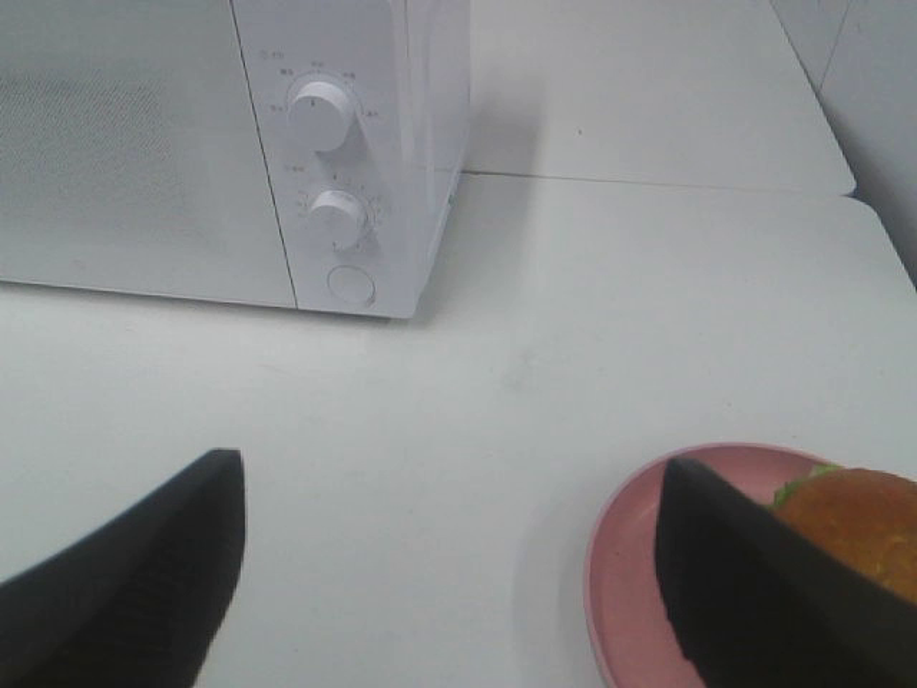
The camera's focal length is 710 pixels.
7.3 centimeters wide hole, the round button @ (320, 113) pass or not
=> yes
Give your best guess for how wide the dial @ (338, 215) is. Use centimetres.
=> Approximately 3.9 centimeters.
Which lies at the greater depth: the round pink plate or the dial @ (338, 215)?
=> Farther: the dial
